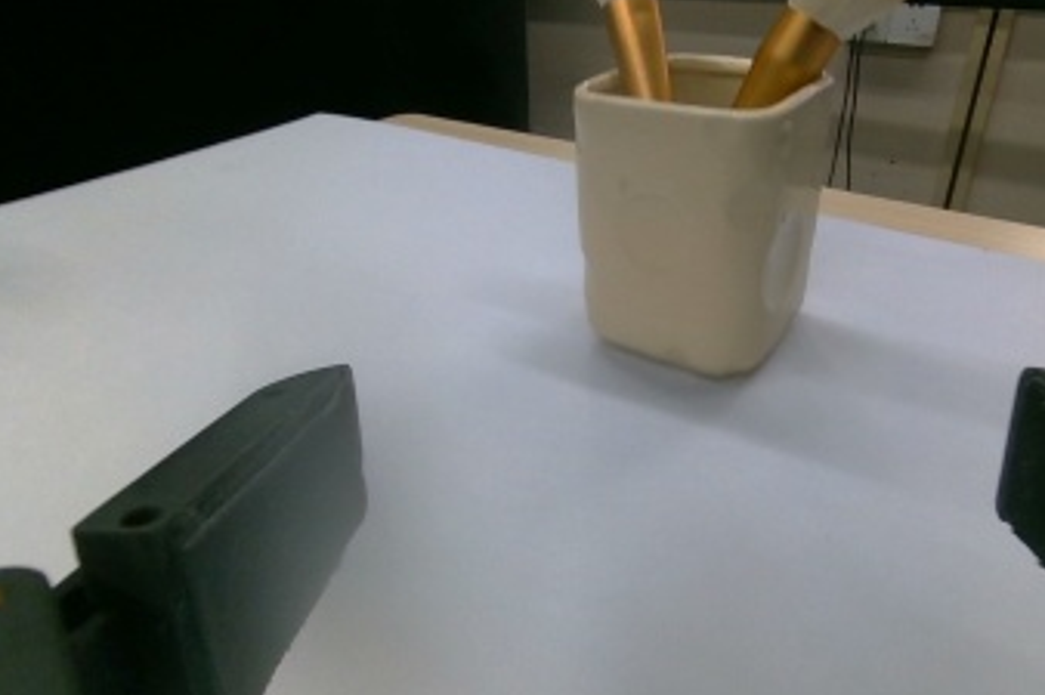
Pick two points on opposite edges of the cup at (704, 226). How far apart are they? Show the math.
Actual size ~ 13.5 cm
Opposite edges: (704, 57), (704, 372)
Apparent size = 372 - 57 = 315 px
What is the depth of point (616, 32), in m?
0.259
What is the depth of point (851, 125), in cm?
142.8
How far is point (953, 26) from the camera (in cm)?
125.0
